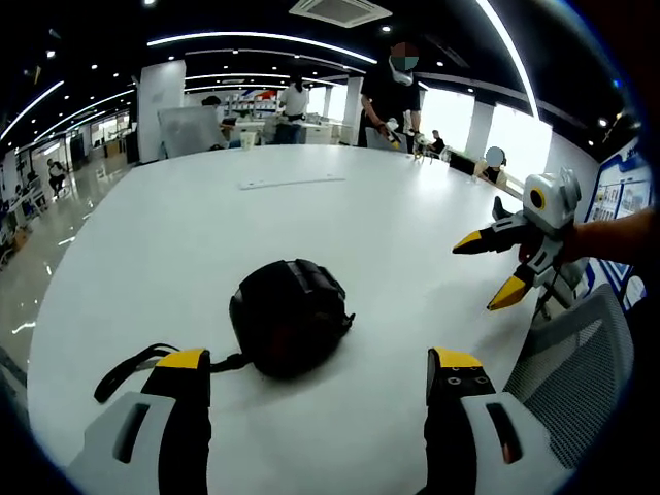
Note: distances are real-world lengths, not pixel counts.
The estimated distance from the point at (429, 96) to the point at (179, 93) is 6.13m.
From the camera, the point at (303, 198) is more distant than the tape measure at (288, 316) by 0.35m.
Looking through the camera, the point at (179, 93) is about 2.79m away.
